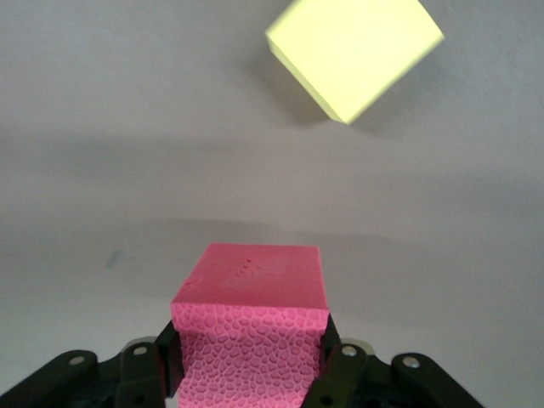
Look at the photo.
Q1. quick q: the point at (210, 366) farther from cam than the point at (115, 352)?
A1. No.

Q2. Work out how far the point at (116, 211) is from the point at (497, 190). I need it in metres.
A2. Around 0.286 metres.

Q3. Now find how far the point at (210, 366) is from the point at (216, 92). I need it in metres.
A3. Around 0.173 metres.

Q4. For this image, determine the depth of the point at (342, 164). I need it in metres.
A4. Around 0.237 metres.

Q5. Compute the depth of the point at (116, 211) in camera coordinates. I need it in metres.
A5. Around 0.257 metres.

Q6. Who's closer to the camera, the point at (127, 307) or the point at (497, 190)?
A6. The point at (497, 190).

